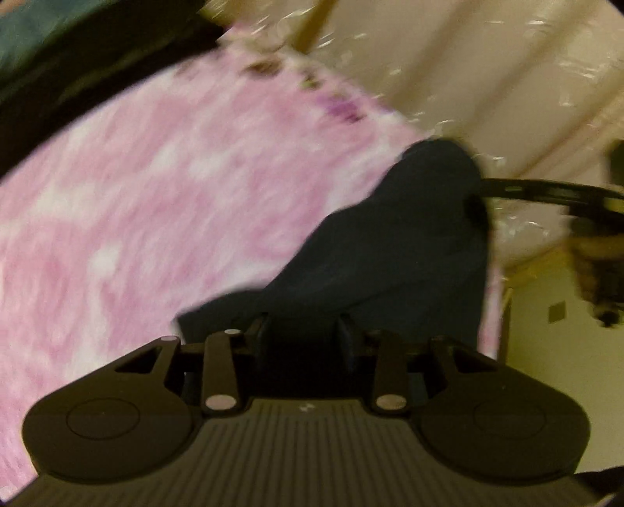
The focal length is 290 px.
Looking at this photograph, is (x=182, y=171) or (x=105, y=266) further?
(x=182, y=171)

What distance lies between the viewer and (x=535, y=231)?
2.886 ft

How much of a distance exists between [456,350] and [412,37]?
0.958 m

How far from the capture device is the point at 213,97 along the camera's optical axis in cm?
26.3

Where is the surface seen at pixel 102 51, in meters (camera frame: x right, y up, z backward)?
(-0.201, 0.199, -0.176)

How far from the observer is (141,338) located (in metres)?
0.167

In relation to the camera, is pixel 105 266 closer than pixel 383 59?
Yes

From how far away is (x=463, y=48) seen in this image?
619 millimetres

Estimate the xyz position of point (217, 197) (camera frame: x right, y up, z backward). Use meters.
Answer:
(-0.073, 0.047, -0.224)

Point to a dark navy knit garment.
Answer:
(390, 254)

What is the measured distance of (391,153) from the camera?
1.078 feet

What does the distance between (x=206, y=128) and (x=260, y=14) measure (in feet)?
2.566

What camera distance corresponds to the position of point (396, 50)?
0.731 meters

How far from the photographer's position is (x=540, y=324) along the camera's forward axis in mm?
929

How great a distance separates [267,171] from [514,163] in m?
0.989

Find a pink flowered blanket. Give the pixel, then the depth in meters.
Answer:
(156,215), 0.201 meters

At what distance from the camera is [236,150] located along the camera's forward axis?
247 millimetres

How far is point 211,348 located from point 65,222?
0.613 feet

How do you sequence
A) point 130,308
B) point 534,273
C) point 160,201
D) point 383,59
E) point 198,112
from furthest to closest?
point 534,273, point 383,59, point 198,112, point 160,201, point 130,308
